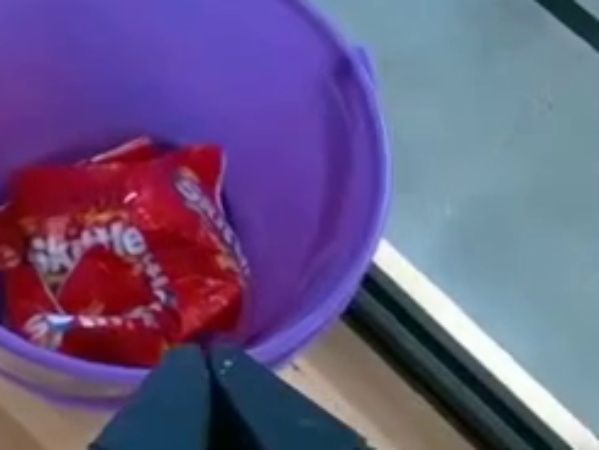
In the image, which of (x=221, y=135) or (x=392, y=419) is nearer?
(x=221, y=135)

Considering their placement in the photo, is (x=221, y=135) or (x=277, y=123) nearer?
(x=277, y=123)

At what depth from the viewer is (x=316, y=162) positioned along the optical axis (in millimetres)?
272

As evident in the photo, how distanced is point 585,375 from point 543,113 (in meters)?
0.50

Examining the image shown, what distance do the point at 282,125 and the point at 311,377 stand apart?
10.9cm

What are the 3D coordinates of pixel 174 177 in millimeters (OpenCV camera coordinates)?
(-48, -18, 300)

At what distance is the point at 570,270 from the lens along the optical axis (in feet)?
4.91

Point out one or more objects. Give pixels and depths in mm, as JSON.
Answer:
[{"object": "purple cup", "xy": [123, 47], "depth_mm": 278}]

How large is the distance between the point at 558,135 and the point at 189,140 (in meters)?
1.40

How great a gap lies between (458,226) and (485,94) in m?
0.30

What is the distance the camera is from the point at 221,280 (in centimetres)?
28.6

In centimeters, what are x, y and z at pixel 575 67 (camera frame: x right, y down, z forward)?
(52.4, -30.8, 170.0)

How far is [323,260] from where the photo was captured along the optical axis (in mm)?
252

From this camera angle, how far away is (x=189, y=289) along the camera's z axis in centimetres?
28.2

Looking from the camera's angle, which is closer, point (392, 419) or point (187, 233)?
point (187, 233)

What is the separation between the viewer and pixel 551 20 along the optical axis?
1.74m

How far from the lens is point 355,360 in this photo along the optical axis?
342 millimetres

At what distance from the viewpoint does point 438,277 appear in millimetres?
1399
